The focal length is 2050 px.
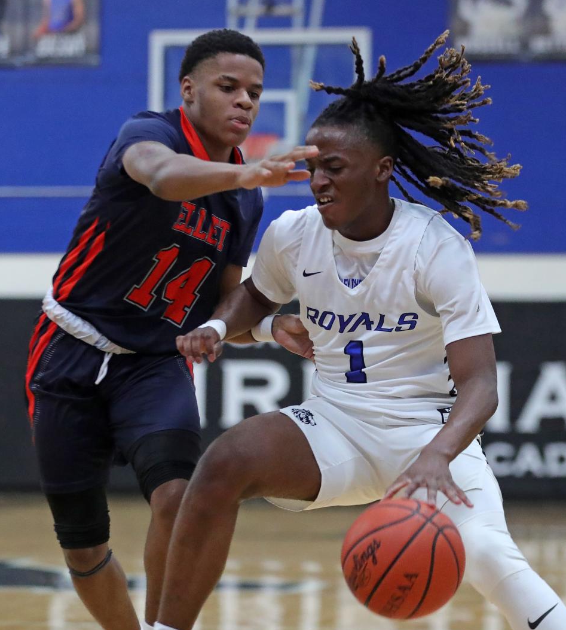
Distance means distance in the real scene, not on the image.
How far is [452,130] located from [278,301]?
1.05m

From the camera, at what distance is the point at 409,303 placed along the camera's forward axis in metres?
7.14

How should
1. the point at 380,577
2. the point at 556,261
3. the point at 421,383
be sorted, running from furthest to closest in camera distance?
the point at 556,261 > the point at 421,383 > the point at 380,577

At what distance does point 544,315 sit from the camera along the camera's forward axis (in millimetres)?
17796

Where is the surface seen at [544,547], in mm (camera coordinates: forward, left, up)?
(14046, -1786, -1590)

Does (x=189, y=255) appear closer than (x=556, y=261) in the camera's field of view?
Yes

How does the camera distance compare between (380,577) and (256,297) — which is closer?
(380,577)

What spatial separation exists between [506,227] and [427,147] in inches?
614

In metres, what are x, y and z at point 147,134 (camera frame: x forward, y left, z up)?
(7.50, 0.50, 0.66)

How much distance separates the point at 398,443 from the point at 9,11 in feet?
57.4

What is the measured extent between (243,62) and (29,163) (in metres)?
16.2

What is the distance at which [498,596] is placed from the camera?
6285 millimetres

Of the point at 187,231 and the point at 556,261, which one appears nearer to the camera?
the point at 187,231

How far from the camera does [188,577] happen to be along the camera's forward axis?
667cm

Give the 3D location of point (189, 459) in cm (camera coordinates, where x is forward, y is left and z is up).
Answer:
(768, 35, -54)

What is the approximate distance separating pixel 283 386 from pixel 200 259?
385 inches

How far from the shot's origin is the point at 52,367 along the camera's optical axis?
820 cm

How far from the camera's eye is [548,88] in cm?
2297

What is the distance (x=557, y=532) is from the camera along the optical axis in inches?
608

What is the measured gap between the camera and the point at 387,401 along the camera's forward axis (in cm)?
718

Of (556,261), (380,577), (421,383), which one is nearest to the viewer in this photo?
(380,577)

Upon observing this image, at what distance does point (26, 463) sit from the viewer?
1803 centimetres

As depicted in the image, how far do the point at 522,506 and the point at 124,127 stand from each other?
34.8 ft
